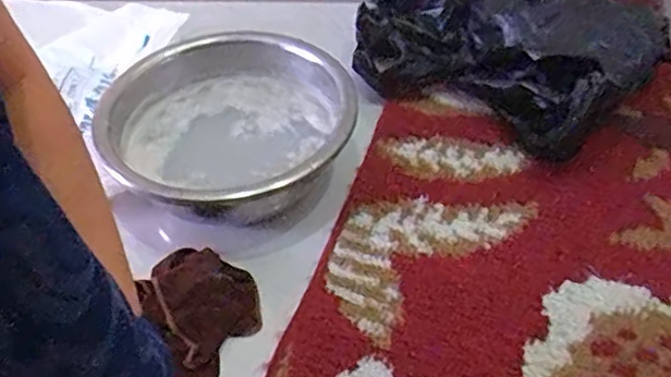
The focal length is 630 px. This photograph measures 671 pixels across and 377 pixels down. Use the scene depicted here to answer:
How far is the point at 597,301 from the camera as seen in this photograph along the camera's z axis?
61.9cm

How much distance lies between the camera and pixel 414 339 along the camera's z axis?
0.592m

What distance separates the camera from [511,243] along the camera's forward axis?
672 millimetres

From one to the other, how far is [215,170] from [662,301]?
1.557 ft

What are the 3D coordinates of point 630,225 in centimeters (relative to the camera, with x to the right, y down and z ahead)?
(30.7, 4.0, 67.8)

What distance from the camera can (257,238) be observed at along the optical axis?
26.93 inches

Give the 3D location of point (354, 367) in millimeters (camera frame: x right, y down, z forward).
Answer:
(17, 165, 570)

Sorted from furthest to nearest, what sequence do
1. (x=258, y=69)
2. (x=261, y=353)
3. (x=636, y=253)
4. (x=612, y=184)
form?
(x=258, y=69) > (x=612, y=184) > (x=636, y=253) > (x=261, y=353)

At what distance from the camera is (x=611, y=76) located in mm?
706

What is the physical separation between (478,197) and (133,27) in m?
0.610

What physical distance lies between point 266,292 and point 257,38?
1.135 feet

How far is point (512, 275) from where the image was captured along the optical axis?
647 mm

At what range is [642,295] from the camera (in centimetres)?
62.5

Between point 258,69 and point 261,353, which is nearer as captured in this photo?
point 261,353

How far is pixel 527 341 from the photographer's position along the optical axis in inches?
23.00

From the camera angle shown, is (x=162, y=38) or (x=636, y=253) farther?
(x=162, y=38)

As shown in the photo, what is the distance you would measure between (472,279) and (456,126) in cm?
24.1

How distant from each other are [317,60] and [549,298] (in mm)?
377

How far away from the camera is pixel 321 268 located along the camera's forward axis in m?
0.650

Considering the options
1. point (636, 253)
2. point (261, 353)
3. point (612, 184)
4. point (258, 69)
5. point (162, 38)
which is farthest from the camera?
point (162, 38)

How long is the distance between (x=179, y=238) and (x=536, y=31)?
49.9cm

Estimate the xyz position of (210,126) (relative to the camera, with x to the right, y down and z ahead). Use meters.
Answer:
(-0.152, -0.074, 0.764)

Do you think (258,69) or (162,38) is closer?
(258,69)
